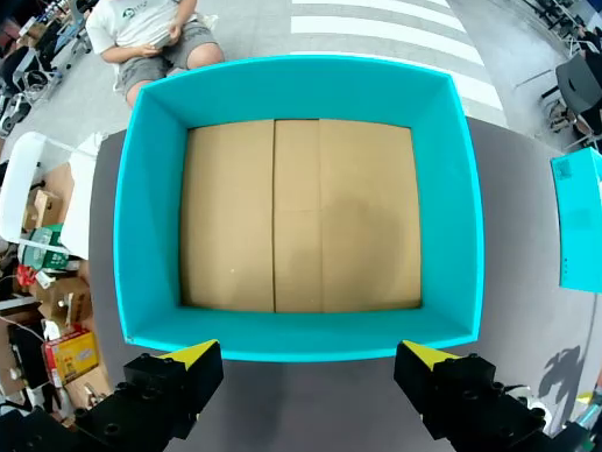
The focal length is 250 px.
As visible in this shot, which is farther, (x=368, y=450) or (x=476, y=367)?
(x=368, y=450)

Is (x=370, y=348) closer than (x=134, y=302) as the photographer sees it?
Yes

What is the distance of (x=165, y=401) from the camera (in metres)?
0.054

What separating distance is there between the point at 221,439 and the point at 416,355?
0.450m

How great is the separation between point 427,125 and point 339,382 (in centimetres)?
39.5

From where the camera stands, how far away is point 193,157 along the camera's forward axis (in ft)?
1.146

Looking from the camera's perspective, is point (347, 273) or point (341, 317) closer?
point (341, 317)

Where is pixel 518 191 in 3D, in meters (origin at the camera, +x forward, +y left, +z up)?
(0.336, -0.418, 0.082)

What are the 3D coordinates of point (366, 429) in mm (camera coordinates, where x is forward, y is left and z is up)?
(303, -109, -343)

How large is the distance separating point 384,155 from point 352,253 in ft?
0.503

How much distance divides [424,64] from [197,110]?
1530mm

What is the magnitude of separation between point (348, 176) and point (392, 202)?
7.3cm

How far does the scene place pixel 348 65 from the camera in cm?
22.6

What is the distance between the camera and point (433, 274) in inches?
11.34

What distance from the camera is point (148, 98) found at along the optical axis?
0.237 meters

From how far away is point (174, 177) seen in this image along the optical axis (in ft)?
1.069

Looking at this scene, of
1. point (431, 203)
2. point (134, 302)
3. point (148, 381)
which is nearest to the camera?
point (148, 381)

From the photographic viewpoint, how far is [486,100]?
1.102m

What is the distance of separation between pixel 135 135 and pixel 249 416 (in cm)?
44.2

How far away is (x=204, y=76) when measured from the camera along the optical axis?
0.232 metres

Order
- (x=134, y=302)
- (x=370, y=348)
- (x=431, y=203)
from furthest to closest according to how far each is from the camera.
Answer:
1. (x=431, y=203)
2. (x=134, y=302)
3. (x=370, y=348)

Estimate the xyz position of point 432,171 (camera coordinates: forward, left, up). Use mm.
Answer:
(287, -171, 75)

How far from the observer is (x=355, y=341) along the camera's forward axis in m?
0.210
